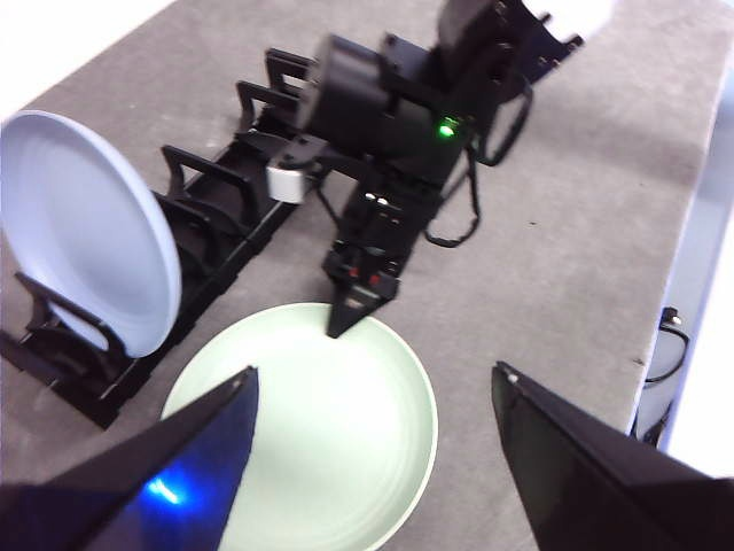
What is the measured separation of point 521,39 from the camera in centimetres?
27.5

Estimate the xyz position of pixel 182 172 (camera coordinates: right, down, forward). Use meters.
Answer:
(-0.193, -0.104, 0.523)

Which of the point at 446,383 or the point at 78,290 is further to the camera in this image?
the point at 78,290

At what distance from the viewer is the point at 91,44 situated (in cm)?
74.0

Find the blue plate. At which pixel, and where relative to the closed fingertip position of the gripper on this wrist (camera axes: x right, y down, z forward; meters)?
(86, 242), offset (-0.238, -0.054, 0.298)

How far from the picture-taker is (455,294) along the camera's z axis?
0.467 metres

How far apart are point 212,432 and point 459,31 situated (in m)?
0.260

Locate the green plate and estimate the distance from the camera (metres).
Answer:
(311, 425), 0.404 metres

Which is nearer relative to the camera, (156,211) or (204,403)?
(204,403)

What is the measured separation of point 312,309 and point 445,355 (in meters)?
0.119

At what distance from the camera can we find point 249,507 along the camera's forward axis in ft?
1.217

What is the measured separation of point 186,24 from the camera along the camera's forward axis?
2.548 ft

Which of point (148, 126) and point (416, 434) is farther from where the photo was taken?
point (148, 126)

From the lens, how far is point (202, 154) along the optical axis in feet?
1.986

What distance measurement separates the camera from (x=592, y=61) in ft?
2.151

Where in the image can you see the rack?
[218,218]

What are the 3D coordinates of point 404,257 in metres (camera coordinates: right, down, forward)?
(0.021, -0.014, 0.389)

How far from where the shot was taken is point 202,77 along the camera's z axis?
695 mm

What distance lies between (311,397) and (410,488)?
0.108m

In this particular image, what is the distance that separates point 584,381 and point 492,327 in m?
0.082
